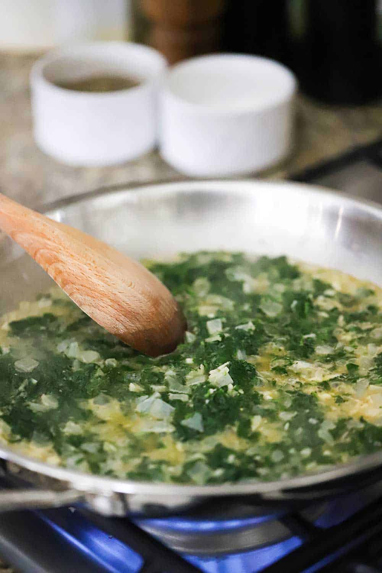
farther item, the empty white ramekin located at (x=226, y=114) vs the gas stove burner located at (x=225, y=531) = empty white ramekin
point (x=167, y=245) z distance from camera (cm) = 68.5
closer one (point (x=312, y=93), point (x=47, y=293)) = point (x=47, y=293)
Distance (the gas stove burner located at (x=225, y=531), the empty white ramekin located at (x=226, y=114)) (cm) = 32.4
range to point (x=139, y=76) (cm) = 84.5
